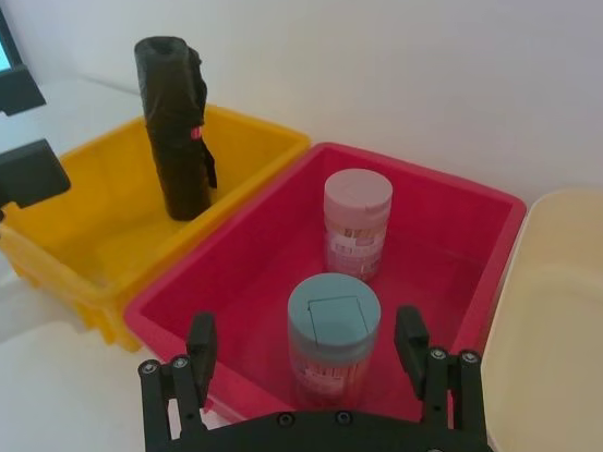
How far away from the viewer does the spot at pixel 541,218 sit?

32.5 cm

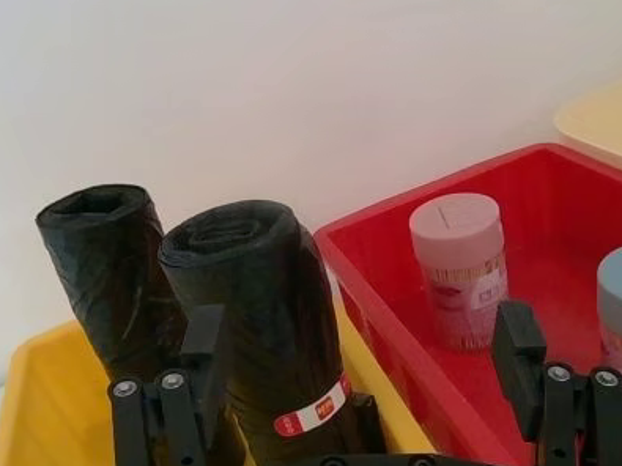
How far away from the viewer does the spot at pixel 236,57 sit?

42.2 cm

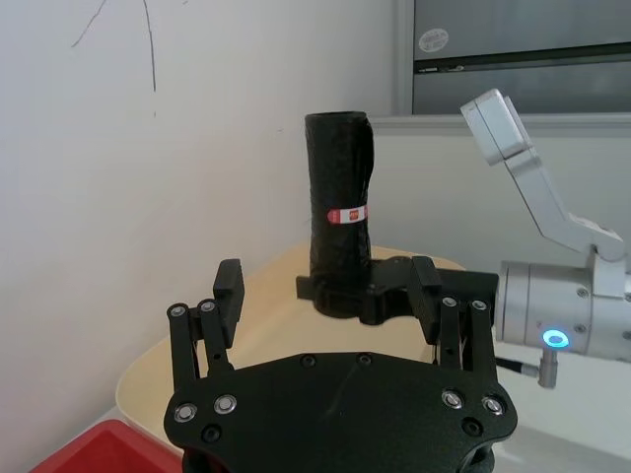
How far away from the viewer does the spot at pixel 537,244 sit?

64.7 cm

